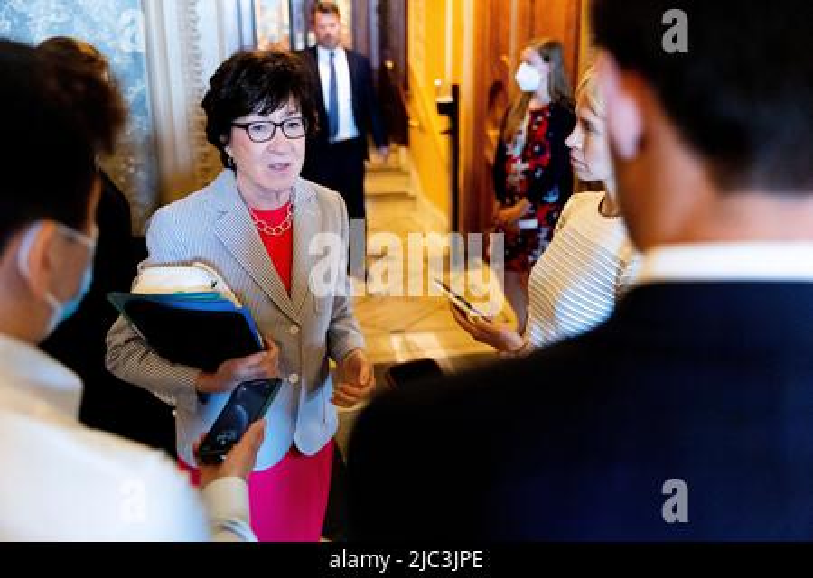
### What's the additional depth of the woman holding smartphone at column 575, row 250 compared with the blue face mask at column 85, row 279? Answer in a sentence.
The camera's distance to the woman holding smartphone at column 575, row 250 is greater than its distance to the blue face mask at column 85, row 279 by 0.7 m.

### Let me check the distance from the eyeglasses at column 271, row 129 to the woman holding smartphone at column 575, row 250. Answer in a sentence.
The segment joining the eyeglasses at column 271, row 129 and the woman holding smartphone at column 575, row 250 has a length of 0.6 m.

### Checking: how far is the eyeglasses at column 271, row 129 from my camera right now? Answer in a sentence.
The distance between the camera and the eyeglasses at column 271, row 129 comes out to 2.2 m.

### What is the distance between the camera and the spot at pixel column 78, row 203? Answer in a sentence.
From where the picture was taken, the spot at pixel column 78, row 203 is about 1.4 m away.

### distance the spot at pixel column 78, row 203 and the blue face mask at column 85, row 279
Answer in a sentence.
A straight line from the spot at pixel column 78, row 203 to the blue face mask at column 85, row 279 would be 0.1 m long.

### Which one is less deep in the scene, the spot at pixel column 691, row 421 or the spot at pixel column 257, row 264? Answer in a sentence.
Comparing the spot at pixel column 691, row 421 with the spot at pixel column 257, row 264, the nearer to the camera is the spot at pixel column 691, row 421.

